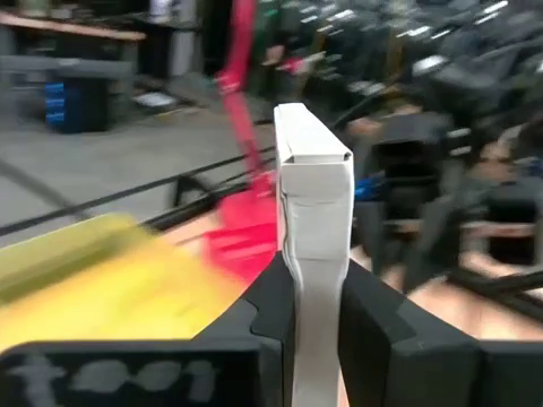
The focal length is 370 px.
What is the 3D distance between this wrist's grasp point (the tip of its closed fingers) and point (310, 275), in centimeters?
2.7

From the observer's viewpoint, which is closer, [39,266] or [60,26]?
[39,266]

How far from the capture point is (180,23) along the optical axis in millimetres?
4168

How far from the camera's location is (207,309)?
0.453 meters

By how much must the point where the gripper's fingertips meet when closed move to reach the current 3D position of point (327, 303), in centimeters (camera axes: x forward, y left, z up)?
(-2.5, 0.1, -0.3)

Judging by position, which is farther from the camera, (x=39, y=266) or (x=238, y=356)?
(x=39, y=266)

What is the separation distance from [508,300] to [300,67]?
4275 millimetres

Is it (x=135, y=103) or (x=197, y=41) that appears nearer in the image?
(x=135, y=103)

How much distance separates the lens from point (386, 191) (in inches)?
12.16

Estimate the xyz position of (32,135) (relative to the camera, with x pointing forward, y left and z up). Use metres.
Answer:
(3.091, 1.987, 0.568)

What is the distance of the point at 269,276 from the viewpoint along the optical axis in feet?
0.286

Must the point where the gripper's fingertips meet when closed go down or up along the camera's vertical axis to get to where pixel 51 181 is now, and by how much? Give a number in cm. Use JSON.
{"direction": "up", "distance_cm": 16.7}

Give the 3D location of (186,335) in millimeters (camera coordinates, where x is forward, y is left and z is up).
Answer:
(419, 97, -151)

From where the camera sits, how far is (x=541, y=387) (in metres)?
0.035

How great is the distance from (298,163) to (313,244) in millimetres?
19

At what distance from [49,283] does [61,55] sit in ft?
11.196

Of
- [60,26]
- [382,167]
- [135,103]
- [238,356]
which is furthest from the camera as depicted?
[135,103]

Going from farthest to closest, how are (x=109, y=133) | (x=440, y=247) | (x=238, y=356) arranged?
(x=109, y=133)
(x=440, y=247)
(x=238, y=356)

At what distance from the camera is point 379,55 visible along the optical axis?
3.995 m

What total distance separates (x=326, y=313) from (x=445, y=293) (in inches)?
23.89

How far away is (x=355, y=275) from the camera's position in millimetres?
87

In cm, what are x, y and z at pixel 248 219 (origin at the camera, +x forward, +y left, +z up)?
(65.3, 4.1, -2.9)

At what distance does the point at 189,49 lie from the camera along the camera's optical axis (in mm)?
4951

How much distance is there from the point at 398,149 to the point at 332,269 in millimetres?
232

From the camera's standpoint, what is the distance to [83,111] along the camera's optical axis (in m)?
3.266

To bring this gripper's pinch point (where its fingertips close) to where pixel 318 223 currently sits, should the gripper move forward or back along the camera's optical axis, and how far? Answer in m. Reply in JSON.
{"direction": "back", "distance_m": 0.030}

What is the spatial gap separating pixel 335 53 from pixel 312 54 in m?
0.291
